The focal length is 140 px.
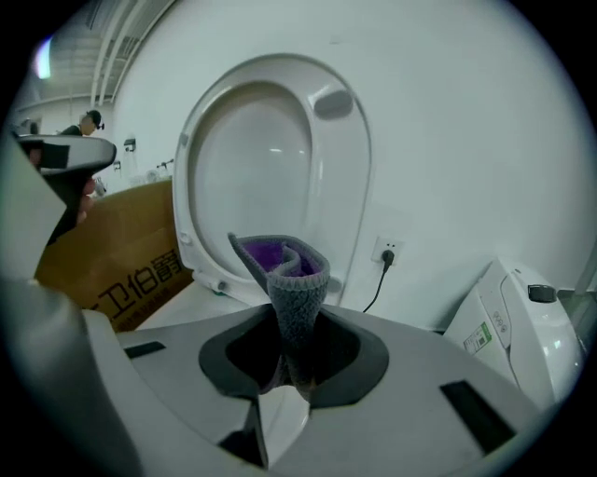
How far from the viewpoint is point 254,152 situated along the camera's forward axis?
0.181 metres

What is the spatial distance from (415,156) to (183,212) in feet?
1.839

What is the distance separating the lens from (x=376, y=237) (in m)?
0.388

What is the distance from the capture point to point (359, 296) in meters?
0.461

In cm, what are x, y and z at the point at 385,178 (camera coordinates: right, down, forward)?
(22.6, -15.1, 31.4)

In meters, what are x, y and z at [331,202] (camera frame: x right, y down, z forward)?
(0.035, -0.036, 0.143)

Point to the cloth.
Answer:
(285, 267)

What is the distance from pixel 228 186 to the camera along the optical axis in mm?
216

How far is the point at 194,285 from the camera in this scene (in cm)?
29.5

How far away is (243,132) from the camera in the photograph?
0.175 m

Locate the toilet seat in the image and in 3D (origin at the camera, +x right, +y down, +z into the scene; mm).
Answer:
(342,181), at (44, -55, 131)

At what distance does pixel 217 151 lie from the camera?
0.655ft

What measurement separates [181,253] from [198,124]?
0.289m

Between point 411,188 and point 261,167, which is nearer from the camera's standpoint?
point 261,167

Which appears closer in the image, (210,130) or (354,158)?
(354,158)

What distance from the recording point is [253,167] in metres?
0.191

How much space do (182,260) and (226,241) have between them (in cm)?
16.7

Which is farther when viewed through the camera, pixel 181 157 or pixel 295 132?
pixel 181 157

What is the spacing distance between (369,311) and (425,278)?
0.236 metres
